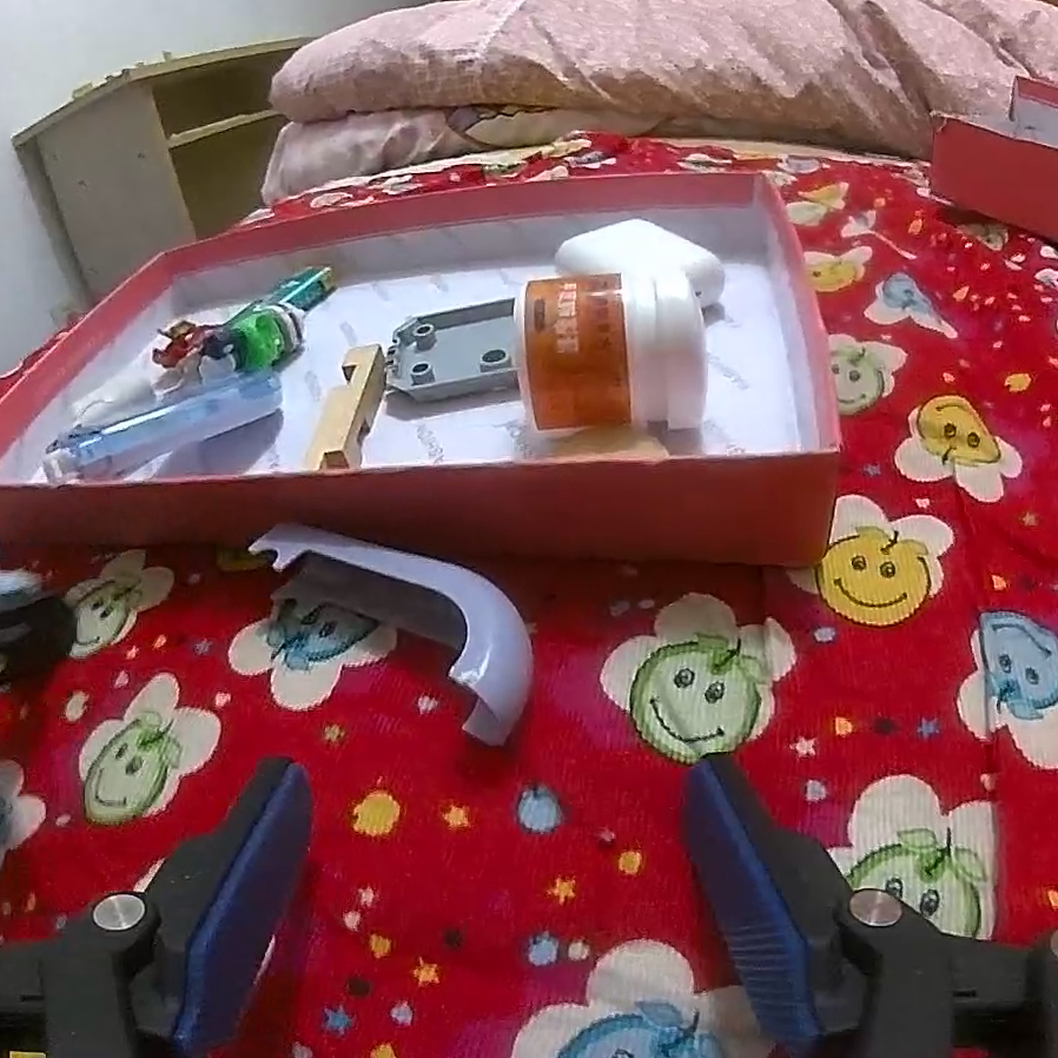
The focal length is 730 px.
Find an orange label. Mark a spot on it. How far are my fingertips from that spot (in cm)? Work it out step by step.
Where the fingertips would meet: at (509, 780), depth ≈ 12.9 cm
Orange label: at (575, 359), depth ≈ 16.0 cm
Forward = object depth − fingertip depth = 16.0 − 12.9 = 3.1 cm
Right of the fingertips ≈ 1.5 cm
Down from the fingertips ≈ -8.7 cm
Total distance = √(forward² + right² + down²) = √(3.1² + 1.5² + (-8.7)²) = 9.4 cm
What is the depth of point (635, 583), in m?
0.157
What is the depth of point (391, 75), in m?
0.670
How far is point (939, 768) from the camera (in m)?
0.112
